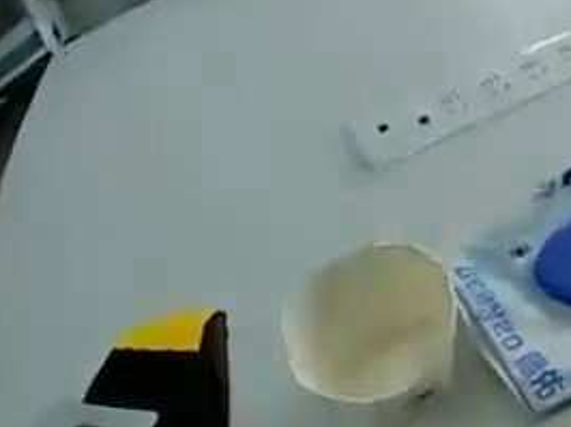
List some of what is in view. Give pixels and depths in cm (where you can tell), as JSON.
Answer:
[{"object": "paper cup", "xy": [372, 322]}, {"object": "white table", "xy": [185, 142], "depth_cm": 43.2}, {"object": "white power strip", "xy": [496, 95], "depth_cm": 32.6}]

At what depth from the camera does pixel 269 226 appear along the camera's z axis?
0.331 m

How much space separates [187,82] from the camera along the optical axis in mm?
505

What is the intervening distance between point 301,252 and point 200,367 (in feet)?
0.699

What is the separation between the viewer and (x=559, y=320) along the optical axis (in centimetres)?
20.4

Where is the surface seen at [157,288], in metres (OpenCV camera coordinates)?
(-0.099, 0.058, 0.332)

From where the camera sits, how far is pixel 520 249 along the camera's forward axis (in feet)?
0.764

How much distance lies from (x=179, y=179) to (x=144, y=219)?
0.161 feet

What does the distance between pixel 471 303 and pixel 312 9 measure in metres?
0.434

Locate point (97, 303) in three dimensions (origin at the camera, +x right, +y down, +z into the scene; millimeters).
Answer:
(-158, 78, 346)

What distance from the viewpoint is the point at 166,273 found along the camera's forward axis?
338 millimetres

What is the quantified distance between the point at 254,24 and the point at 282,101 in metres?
0.190

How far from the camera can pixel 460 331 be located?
23.1cm

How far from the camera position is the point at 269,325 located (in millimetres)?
281

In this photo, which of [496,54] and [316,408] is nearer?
[316,408]

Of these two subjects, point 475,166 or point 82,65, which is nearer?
point 475,166

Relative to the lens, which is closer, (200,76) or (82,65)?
(200,76)

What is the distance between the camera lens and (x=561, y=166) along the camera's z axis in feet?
0.870
